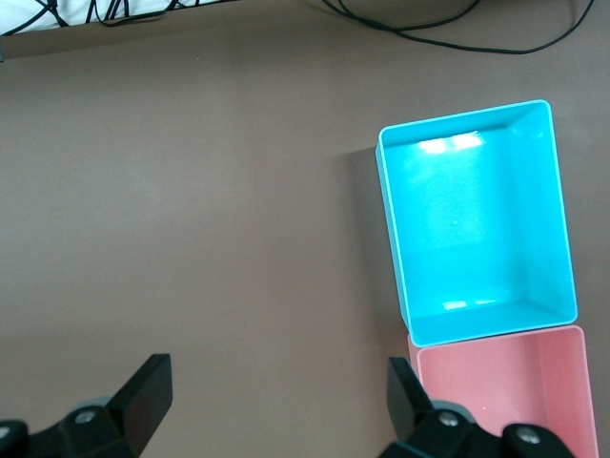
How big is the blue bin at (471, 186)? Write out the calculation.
Physical size ≈ 33.2 cm
Edges: (460, 113), (495, 334)
Apparent size = √((495 − 460)² + (334 − 113)²) = 224 px
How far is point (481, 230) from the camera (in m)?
0.63
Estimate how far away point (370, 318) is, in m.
0.65
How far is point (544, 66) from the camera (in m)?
0.61
